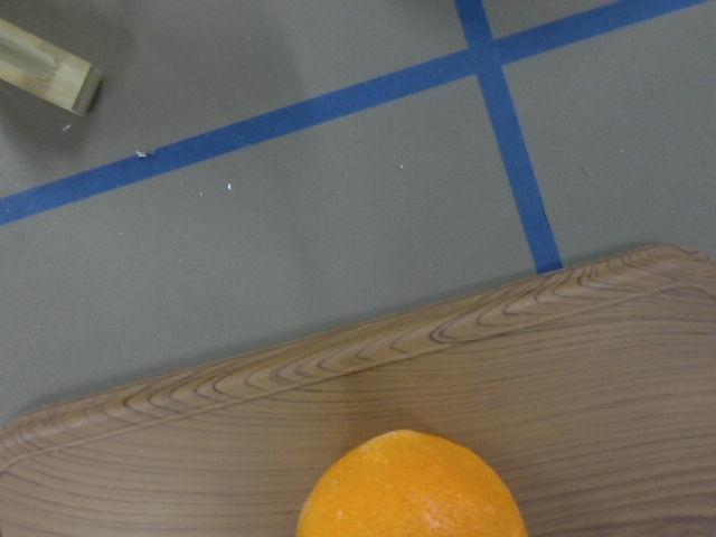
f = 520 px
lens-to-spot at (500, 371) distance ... 18.6 centimeters
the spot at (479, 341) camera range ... 18.6 centimeters
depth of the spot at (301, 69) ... 19.8 centimeters
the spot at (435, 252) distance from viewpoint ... 19.9 centimeters
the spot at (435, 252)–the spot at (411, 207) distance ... 2.0 centimeters
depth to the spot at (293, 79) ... 19.8 centimeters
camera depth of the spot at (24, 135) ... 20.1 centimeters
